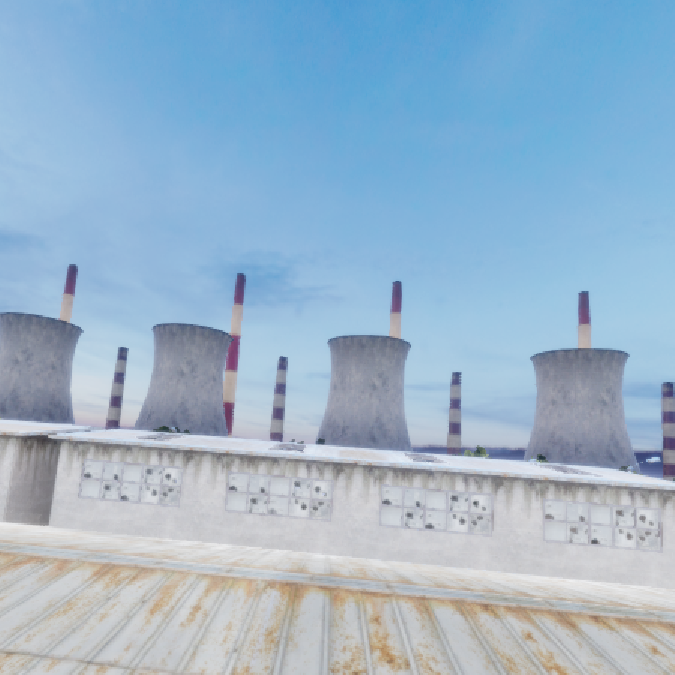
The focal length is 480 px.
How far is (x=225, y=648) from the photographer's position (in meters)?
5.73

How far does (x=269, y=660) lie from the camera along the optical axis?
5.57 meters

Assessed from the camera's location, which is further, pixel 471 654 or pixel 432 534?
pixel 432 534

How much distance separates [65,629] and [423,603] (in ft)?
18.3

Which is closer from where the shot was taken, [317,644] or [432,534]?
[317,644]

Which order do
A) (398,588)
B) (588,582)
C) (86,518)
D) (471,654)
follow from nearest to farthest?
(471,654), (398,588), (588,582), (86,518)

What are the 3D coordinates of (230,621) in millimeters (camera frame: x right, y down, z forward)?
(-1566, 4187, 6469)

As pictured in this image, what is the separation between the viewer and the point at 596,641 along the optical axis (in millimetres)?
7177

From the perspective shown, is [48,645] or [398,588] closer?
[48,645]

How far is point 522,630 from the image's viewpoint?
7259mm

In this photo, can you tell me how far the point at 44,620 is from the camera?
19.3 ft

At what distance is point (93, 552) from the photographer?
881 cm

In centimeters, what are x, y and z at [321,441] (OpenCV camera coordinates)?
(-222, 1405, 6116)

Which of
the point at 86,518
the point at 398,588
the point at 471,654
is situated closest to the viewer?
the point at 471,654

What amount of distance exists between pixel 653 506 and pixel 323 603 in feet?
76.9

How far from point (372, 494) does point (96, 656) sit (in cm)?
2004

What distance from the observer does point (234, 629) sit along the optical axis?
6.27 metres

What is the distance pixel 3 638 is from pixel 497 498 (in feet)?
75.4

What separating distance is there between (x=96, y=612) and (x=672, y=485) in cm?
2764

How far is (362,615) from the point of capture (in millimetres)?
7156

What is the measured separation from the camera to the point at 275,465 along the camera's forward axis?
24447 mm

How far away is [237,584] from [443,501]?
1368 inches

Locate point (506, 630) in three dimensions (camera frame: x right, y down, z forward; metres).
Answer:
(2.57, 4.56, 7.20)
